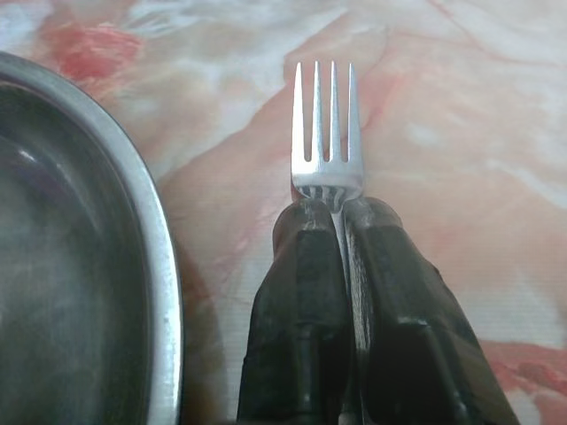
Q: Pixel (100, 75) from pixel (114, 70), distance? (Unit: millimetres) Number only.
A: 6
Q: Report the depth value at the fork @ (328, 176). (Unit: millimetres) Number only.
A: 124
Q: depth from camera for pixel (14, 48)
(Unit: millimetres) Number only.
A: 155
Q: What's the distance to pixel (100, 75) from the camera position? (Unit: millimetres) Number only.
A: 147
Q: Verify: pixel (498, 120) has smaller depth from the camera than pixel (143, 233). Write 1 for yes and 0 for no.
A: 0
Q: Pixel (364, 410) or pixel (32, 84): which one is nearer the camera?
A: pixel (364, 410)
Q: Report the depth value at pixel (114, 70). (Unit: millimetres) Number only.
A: 149
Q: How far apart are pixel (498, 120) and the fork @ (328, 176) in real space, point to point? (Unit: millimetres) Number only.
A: 73
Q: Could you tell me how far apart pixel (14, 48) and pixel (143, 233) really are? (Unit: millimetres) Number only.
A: 143
